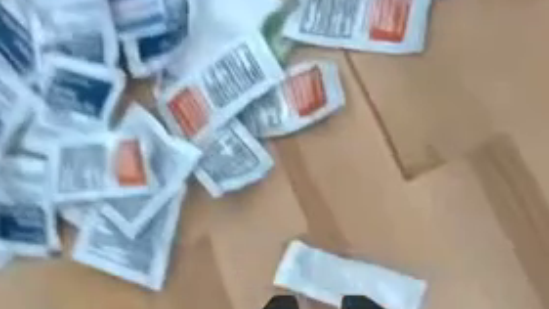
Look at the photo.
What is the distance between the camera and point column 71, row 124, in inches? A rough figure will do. It's about 12 inches away.
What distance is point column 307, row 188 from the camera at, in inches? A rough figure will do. Somewhere near 11 inches.
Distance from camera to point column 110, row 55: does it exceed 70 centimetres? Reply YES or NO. NO
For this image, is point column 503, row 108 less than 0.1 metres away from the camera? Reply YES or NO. NO
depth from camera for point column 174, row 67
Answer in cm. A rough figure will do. Approximately 31 centimetres.
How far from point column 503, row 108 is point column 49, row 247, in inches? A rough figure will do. approx 9 inches
